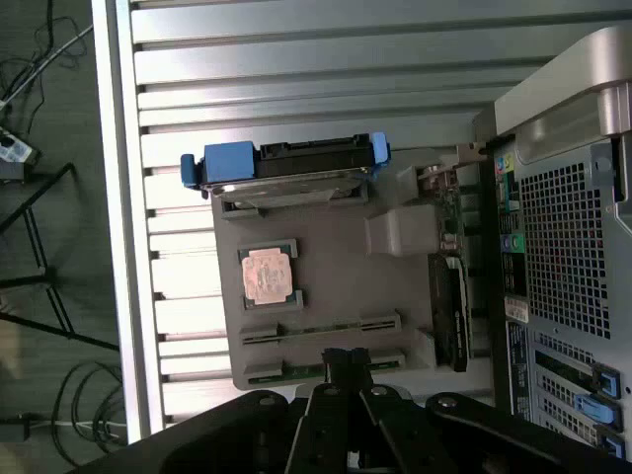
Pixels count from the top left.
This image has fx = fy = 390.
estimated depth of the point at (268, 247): 34.4 centimetres
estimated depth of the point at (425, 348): 33.5 centimetres
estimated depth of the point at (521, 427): 8.9 centimetres
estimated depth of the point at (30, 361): 118.8 centimetres
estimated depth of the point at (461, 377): 36.1 centimetres
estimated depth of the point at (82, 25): 118.6 centimetres
